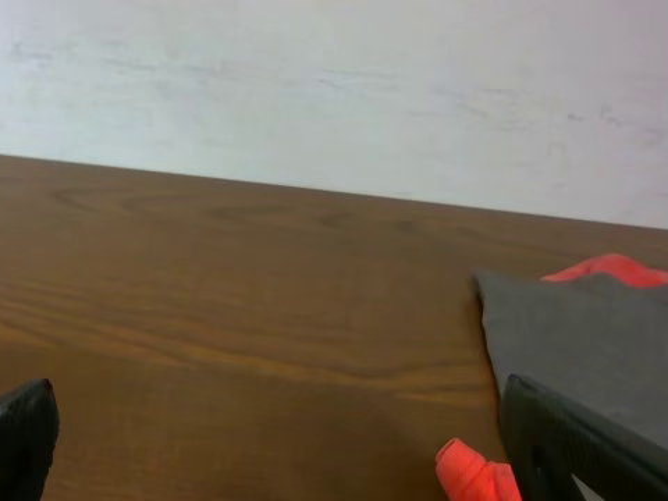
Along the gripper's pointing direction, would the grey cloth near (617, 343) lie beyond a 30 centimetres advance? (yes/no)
No
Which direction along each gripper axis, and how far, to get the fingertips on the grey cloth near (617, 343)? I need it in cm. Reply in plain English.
Go 27.8 centimetres to the right, 15.1 centimetres down and 23.1 centimetres forward.
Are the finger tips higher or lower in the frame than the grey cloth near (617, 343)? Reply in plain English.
In the frame, the finger tips appear lower than the grey cloth near (617, 343).
